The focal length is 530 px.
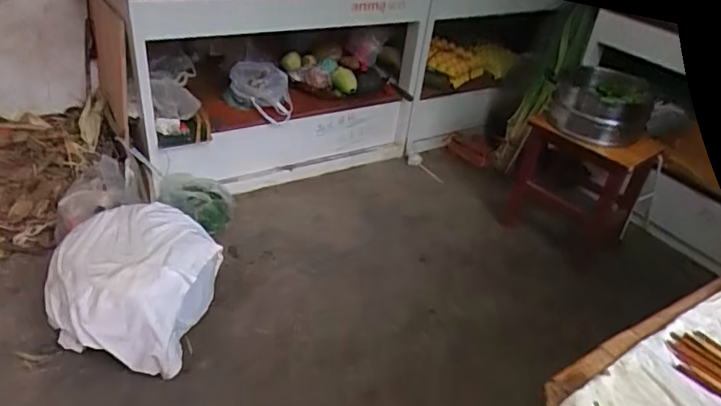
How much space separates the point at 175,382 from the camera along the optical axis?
126.8 cm

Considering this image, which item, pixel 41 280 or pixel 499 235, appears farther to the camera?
pixel 499 235

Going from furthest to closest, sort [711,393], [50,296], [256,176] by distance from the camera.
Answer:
[256,176] → [50,296] → [711,393]

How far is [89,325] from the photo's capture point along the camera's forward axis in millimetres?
1189

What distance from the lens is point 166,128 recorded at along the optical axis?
1549 millimetres

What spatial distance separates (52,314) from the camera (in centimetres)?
121.4

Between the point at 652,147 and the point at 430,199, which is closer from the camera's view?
the point at 652,147

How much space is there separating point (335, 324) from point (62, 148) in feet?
3.14

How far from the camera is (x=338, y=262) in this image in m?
1.68

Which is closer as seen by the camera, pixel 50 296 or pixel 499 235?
pixel 50 296

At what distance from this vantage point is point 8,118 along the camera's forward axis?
5.227 feet

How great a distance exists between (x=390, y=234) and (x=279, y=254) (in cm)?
40.4

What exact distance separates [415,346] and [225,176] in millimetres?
884

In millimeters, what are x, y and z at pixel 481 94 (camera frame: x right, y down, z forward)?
(478, -429, 2090)

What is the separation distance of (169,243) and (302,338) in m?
0.44

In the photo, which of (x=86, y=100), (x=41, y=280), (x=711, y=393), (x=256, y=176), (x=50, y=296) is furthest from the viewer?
(x=256, y=176)

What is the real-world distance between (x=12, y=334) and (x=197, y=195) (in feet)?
1.96

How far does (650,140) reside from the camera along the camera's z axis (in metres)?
1.72

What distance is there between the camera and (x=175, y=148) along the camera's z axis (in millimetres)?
1620

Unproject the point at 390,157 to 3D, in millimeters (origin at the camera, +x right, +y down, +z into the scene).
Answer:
(121, -183, 2140)

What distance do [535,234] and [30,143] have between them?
1.69 metres

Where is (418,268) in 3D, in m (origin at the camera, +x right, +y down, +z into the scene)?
(0.192, 0.219, 1.761)

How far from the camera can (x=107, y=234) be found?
1.24 meters
